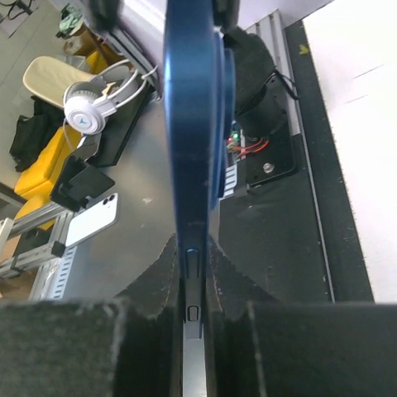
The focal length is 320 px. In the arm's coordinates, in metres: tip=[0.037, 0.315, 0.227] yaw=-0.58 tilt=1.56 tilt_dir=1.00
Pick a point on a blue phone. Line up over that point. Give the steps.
Blue phone: at (192, 124)
Where the gripper would land: (334, 344)
Error right in the picture ≈ 0.053 m, after correcting for the viewing angle (in raw pixels, the point is left of the landing spot)
Error up in the picture ≈ -0.030 m, after correcting for the viewing angle (in raw pixels, the point is above the landing spot)
Picture right, in the arm's axes = (cos(yaw), sin(yaw)) = (cos(-0.58), sin(-0.58)) = (0.836, -0.548)
Picture up, in the arm's axes = (-sin(yaw), cos(yaw)) = (0.548, 0.836)
Move = error right × picture right + error up × picture up = 0.053 × (0.836, -0.548) + (-0.030) × (0.548, 0.836) = (0.028, -0.054) m
Goal = tip + move = (0.037, 0.315) + (0.028, -0.054) = (0.065, 0.261) m
Length of the move = √(0.028² + (-0.054)²) = 0.061 m
Lined up to begin with (within 0.02 m)? 0.061 ≥ 0.02, so no
